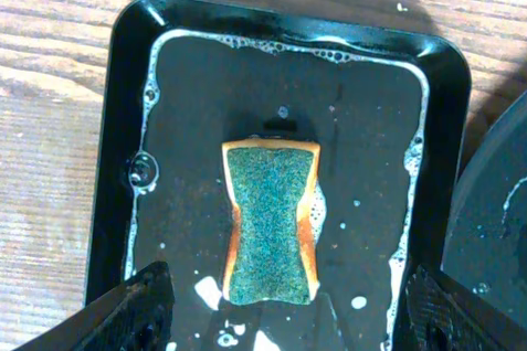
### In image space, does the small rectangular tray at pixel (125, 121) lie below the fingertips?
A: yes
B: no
B

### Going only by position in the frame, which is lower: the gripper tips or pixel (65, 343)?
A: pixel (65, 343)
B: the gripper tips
A

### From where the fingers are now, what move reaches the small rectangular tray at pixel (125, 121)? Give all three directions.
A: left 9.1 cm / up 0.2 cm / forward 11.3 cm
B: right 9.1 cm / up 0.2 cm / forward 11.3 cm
A

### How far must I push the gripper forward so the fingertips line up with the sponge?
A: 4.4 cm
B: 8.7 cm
B

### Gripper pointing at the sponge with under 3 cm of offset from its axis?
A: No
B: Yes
A

